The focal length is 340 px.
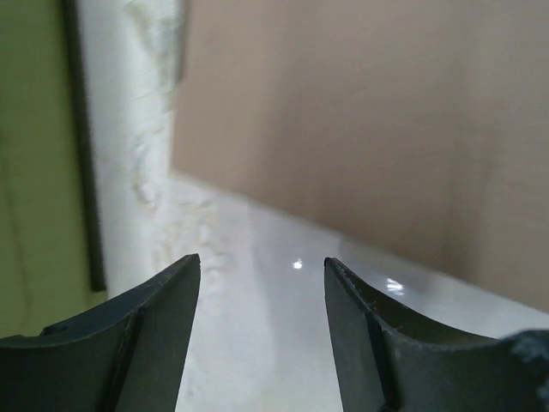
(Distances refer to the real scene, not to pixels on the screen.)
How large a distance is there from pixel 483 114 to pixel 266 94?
90 millimetres

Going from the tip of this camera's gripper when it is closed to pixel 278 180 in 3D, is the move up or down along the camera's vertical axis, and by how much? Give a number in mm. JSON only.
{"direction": "up", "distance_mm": 38}

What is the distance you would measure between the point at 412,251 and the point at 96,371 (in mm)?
120

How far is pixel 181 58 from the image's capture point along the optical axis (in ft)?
0.578

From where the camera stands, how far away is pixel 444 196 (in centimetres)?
12.9

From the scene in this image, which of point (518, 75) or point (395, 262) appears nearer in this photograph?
point (518, 75)

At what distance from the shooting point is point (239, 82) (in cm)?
16.2

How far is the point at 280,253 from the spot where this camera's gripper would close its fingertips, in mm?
27

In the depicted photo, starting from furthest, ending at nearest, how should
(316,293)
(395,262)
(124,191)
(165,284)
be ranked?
(124,191) > (316,293) > (395,262) > (165,284)

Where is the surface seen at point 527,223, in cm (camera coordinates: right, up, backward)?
(8.9, -0.5, -11.8)

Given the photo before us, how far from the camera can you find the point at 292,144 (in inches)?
6.12

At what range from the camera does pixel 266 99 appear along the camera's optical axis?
157mm

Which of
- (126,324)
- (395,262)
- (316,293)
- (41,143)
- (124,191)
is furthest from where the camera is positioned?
(124,191)

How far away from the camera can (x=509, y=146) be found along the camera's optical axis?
0.115 meters

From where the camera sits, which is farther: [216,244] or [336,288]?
[216,244]

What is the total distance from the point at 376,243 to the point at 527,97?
0.248 ft

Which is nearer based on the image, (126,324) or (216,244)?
(126,324)

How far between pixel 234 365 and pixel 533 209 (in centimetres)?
18.1

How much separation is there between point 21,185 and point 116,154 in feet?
0.182

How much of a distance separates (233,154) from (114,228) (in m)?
0.123

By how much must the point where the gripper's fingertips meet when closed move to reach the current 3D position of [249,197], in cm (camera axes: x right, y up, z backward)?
(-0.8, 3.0, -2.8)

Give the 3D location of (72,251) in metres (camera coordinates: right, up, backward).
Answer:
(-0.139, -0.029, -0.221)

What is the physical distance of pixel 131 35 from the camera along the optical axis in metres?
0.189

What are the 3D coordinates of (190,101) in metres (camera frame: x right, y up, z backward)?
(-0.049, 0.058, -0.180)

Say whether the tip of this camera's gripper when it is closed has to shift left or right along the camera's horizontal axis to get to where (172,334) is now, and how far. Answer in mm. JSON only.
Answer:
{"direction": "left", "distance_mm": 27}

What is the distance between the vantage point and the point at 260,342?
0.196 meters

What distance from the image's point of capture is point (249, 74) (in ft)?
0.518
